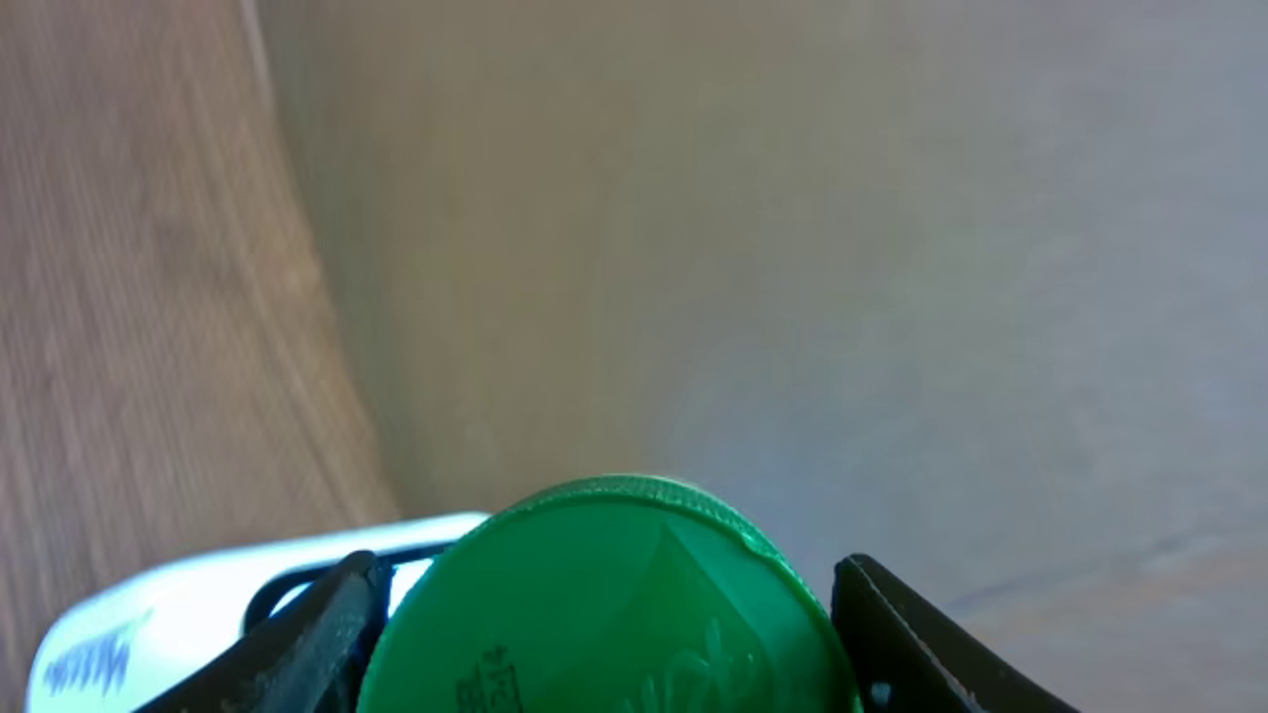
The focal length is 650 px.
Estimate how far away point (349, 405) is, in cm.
30.9
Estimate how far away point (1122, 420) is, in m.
0.184
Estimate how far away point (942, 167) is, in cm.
21.3
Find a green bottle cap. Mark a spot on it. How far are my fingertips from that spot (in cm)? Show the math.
Where the fingertips would meet: at (627, 589), depth ≈ 9.5 cm
Green bottle cap: at (615, 603), depth ≈ 7.6 cm
Forward = object depth − fingertip depth = 7.6 − 9.5 = -1.9 cm
Right of the fingertips ≈ -0.1 cm
Down from the fingertips ≈ -0.5 cm
Straight-line distance = √(forward² + right² + down²) = √((-1.9)² + (-0.1)² + (-0.5)²) = 2.0 cm
